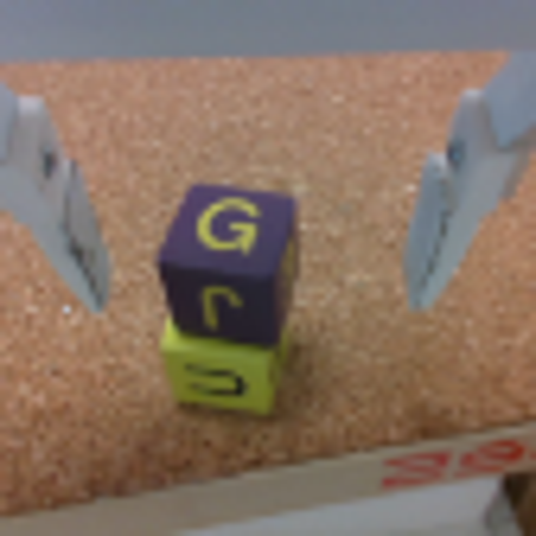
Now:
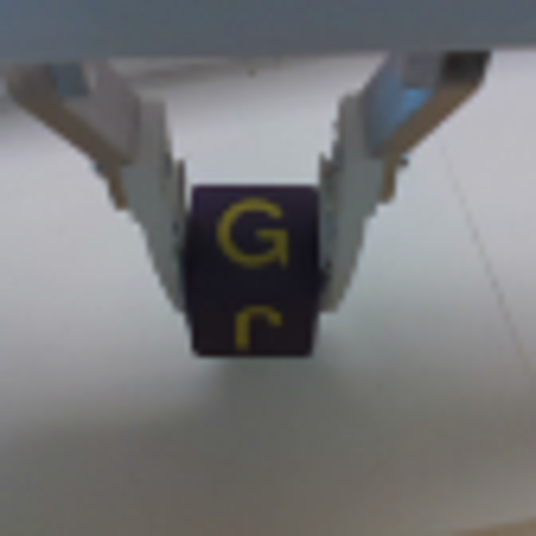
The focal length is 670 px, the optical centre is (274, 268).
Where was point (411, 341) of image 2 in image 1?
out of view
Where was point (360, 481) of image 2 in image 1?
out of view
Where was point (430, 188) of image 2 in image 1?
out of view
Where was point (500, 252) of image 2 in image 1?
out of view
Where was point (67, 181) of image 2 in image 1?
out of view
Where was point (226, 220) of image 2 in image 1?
moved
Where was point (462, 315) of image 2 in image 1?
out of view
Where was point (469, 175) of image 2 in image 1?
out of view
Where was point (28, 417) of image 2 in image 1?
out of view
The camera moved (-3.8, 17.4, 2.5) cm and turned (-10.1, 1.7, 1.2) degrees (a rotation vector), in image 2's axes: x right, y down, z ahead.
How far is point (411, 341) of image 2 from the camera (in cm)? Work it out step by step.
Same point in image 1: out of view, so can't triangulate
Depth by eye ≈ 22.4 cm
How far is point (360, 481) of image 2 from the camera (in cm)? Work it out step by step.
Same point in image 1: out of view, so can't triangulate
Depth by eye ≈ 20.2 cm
